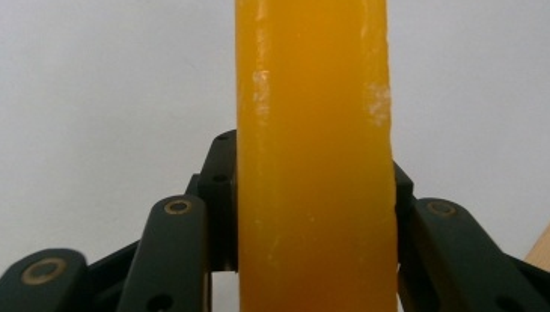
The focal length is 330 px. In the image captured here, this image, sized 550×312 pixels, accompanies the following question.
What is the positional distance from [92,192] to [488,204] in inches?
8.58

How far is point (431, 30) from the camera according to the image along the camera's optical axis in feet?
0.623

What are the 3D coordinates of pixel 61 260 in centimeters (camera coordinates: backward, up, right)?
(-6.0, -2.0, -4.0)

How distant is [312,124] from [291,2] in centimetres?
2.7

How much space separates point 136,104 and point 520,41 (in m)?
0.222

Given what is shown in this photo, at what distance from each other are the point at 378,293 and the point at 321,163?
0.102 ft

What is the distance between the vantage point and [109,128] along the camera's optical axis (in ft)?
0.579

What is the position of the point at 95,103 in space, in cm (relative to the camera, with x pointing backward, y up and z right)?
(-17.7, 2.9, -9.8)

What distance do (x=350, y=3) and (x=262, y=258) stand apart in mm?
59

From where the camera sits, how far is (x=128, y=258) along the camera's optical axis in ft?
0.236

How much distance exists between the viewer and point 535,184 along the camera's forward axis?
7.28 inches

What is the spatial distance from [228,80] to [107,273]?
0.132 meters

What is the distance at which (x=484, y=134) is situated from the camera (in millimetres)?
186

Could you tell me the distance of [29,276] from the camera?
56 millimetres

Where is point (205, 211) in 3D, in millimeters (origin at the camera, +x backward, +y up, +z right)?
(-75, -13, -16)

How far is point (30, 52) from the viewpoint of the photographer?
0.178 meters

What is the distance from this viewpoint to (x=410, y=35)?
0.189 meters

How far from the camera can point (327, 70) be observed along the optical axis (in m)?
0.072

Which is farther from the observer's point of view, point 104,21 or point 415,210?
point 104,21

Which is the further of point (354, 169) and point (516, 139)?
point (516, 139)

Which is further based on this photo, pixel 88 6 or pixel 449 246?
pixel 88 6
